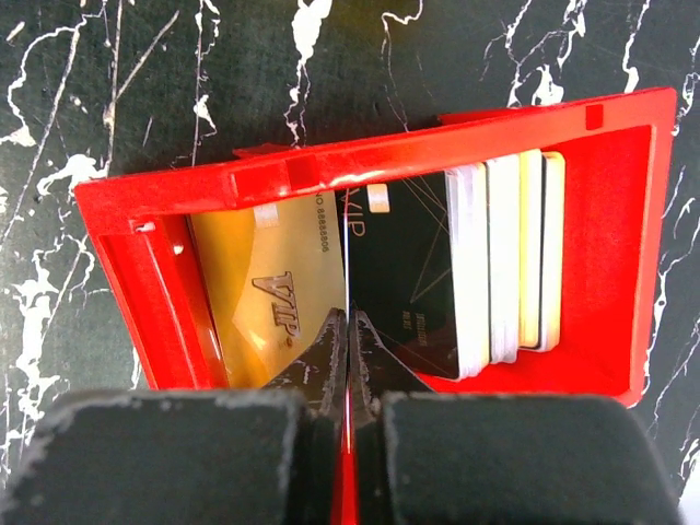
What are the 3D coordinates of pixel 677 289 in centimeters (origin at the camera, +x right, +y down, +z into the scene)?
(22.3, 1.5, 29.2)

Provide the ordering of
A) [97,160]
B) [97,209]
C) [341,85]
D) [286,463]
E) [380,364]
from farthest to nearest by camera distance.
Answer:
[341,85]
[97,160]
[97,209]
[380,364]
[286,463]

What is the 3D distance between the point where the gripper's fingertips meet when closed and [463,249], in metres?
0.050

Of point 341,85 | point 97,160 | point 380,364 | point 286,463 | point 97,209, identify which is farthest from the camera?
point 341,85

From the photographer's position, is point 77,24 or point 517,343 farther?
point 517,343

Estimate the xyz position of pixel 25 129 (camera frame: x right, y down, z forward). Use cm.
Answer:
(-10.7, -4.5, 13.8)

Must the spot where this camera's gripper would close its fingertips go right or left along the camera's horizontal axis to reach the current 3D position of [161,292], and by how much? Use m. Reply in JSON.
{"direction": "left", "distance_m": 0.057}

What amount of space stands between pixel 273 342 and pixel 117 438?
5.45 inches

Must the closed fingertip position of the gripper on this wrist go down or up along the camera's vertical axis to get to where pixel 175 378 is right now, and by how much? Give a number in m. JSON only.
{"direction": "down", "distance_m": 0.020}

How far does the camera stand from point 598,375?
17.4 centimetres

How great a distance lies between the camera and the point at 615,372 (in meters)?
0.170

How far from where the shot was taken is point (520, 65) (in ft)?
0.657

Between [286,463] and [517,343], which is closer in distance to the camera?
[286,463]

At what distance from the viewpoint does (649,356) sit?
0.987ft

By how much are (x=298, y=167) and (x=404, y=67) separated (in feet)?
0.356

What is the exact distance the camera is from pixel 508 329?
0.584 ft

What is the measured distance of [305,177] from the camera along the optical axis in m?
0.099

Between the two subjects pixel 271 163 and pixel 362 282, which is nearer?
pixel 271 163

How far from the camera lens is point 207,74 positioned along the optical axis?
0.504ft

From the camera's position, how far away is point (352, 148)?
101 mm

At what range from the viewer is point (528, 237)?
6.61 inches

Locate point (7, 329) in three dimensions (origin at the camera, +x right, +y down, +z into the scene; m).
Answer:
(-0.124, 0.022, 0.151)

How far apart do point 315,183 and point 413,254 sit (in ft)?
0.241

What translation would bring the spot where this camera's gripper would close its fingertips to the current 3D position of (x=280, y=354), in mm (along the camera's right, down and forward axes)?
(-28, 15, 21)

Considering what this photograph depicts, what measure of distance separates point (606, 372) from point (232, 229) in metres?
0.159

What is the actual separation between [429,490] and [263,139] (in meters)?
0.157

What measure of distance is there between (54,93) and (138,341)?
0.282 ft
